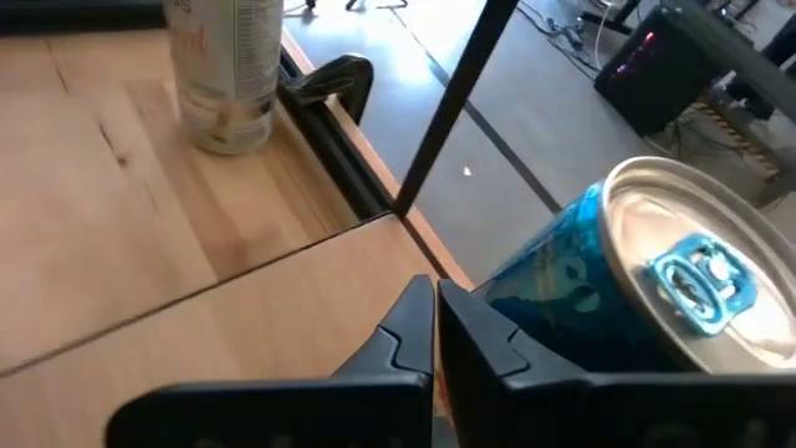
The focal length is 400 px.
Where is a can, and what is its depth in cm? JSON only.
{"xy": [225, 31], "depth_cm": 19.6}
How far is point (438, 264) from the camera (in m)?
0.222
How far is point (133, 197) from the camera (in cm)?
22.8
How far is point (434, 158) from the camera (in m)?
0.189
